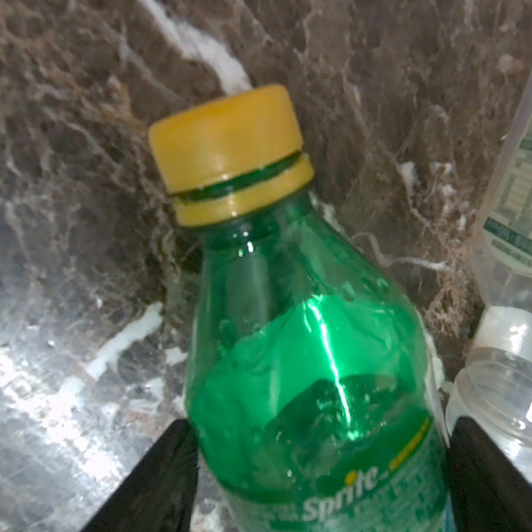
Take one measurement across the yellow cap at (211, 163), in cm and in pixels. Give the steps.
True size ≈ 3.0 cm
Edge pixels: (163, 180), (300, 132)
Apparent size = √((300 - 163)² + (180 - 132)²) = 145 px
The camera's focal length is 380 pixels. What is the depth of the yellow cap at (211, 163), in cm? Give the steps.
Distance = focal length × true size / apparent size = 380 × 3.0 / 145 = 7.9 cm
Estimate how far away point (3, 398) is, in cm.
10.0
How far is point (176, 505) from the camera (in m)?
0.081
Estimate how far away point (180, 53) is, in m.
0.097
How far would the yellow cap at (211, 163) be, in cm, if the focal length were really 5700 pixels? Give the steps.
Distance = focal length × true size / apparent size = 5700 × 3.0 / 145 = 117.9 cm
